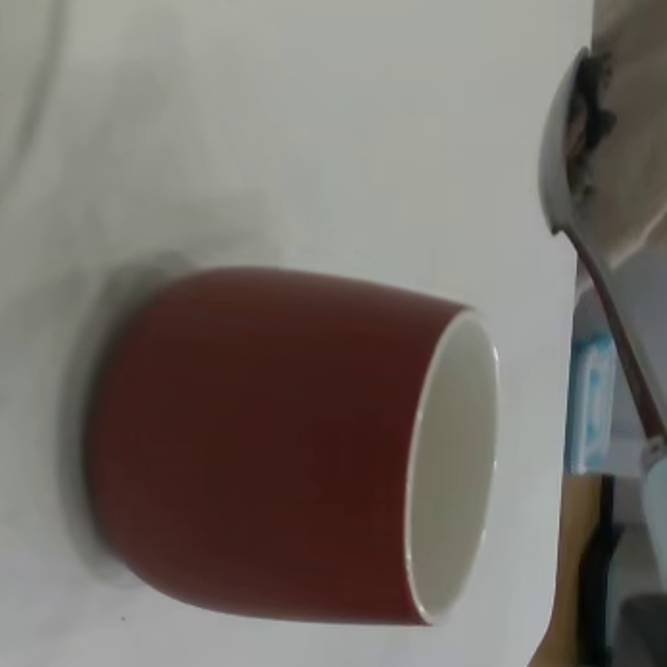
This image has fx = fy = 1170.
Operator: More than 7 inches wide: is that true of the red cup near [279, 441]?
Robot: no
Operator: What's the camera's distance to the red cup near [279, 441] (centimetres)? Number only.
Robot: 27.0
